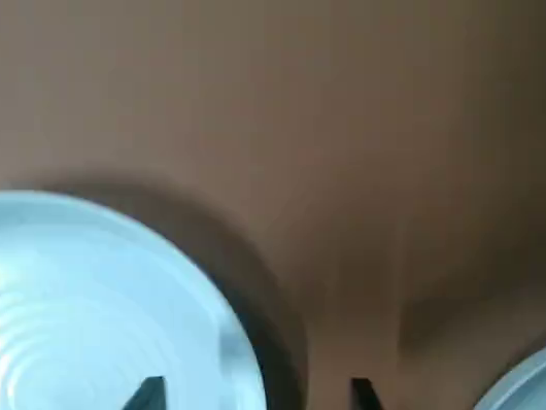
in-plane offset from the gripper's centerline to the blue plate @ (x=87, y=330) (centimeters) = 7.6 to the left, 1.8 up
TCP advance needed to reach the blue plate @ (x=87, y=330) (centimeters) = 1.7
